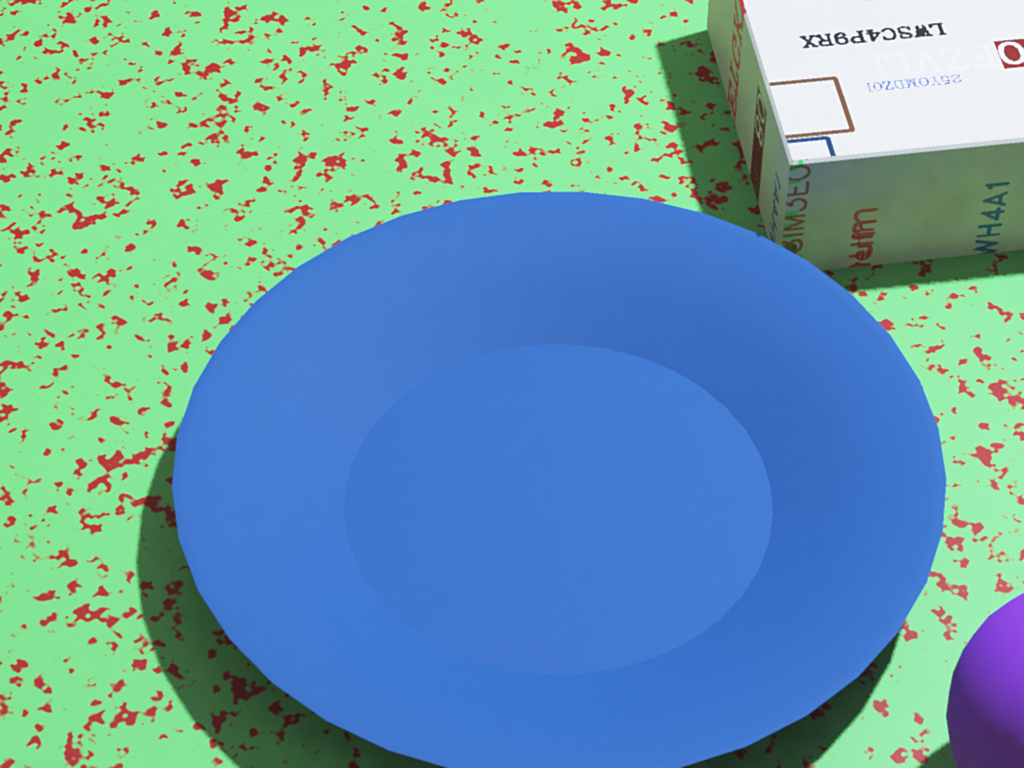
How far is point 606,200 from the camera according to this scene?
659mm

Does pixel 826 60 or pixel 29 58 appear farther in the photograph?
pixel 29 58

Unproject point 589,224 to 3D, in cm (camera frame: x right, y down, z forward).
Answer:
(1.9, -3.9, 65.7)

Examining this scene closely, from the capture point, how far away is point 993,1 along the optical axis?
2.228 ft

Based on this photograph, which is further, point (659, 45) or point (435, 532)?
point (659, 45)

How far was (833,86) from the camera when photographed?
65.8cm

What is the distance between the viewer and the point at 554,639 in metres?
0.59

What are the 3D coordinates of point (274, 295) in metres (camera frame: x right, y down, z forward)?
(-0.057, -0.021, 0.638)

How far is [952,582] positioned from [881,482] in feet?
0.09

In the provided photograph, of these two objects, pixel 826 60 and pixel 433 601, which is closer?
pixel 433 601

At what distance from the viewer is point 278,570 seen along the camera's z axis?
590 mm

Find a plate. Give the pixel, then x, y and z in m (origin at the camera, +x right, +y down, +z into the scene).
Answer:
[559,484], at (0.011, 0.023, 0.617)

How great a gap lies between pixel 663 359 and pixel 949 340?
0.235 ft

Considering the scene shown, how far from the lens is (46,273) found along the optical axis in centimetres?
67.0

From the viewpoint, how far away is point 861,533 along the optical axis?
1.954 ft

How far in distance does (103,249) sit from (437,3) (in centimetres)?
12.7

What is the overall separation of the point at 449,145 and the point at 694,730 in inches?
8.12

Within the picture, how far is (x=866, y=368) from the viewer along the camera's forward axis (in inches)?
24.58
